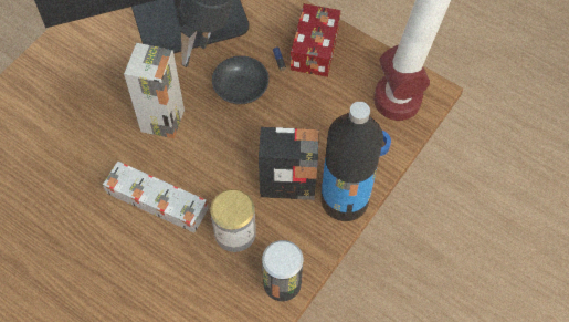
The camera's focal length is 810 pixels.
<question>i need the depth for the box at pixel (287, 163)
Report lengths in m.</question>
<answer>1.37 m</answer>
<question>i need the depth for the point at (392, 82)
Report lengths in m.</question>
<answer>1.48 m</answer>
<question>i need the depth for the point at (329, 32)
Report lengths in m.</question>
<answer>1.59 m</answer>
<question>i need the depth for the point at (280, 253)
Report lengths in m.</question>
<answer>1.31 m</answer>
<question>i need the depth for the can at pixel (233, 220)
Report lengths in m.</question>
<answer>1.35 m</answer>
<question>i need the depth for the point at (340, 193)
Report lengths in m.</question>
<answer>1.37 m</answer>
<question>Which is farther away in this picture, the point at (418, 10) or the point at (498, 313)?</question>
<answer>the point at (498, 313)</answer>
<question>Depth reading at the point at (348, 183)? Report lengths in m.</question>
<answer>1.33 m</answer>
